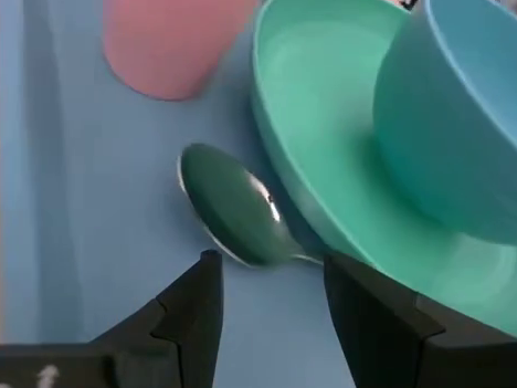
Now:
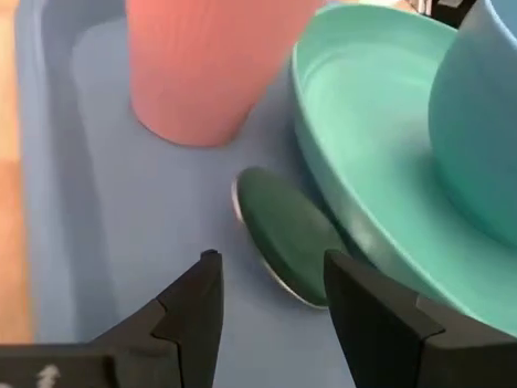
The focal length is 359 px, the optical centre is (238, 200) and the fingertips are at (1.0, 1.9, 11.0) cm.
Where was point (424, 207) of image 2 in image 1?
[363, 183]
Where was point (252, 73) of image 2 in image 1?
[215, 41]
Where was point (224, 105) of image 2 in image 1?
[190, 67]
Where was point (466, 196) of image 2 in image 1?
[399, 177]
